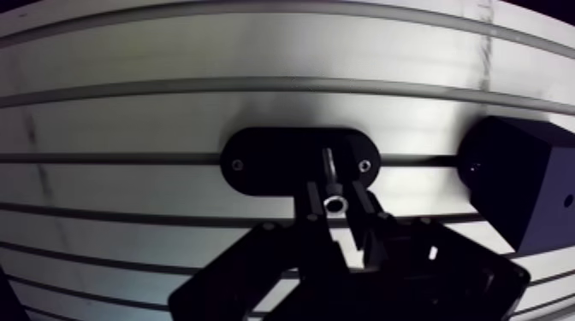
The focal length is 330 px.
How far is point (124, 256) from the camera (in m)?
0.252
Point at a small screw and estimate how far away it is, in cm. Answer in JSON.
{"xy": [364, 164], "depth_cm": 20.9}
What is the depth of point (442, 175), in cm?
22.3
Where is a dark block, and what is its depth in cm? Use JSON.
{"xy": [516, 165], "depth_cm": 17.1}
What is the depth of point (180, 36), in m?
0.188
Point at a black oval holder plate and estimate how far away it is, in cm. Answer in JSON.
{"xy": [270, 159], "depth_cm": 20.6}
